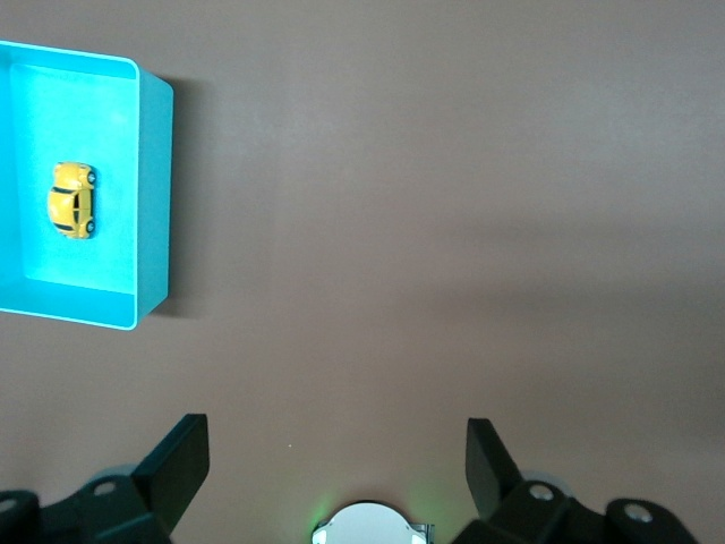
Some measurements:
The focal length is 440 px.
> Length of the yellow beetle car? Round it. Say it as you would aloud.
ten centimetres
